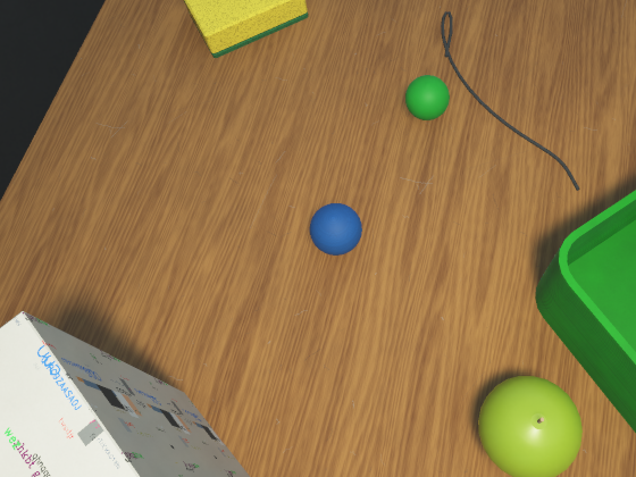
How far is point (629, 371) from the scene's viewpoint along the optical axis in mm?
382

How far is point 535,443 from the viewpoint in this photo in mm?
376

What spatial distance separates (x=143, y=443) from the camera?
0.940 feet

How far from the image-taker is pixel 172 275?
52.4cm

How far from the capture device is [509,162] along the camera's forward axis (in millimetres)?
526

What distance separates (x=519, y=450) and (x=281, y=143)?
0.33 m

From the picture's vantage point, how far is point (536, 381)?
0.40 meters

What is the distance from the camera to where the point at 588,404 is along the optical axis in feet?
1.44

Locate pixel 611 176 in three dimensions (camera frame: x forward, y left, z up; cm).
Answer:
(50.8, -25.5, 5.4)

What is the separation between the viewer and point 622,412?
42.6 cm

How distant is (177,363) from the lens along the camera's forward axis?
1.615 ft

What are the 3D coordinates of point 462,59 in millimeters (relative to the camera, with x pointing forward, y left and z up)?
(576, -140, 173)

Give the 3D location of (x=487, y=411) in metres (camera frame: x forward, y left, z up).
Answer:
(0.402, -0.114, -0.117)
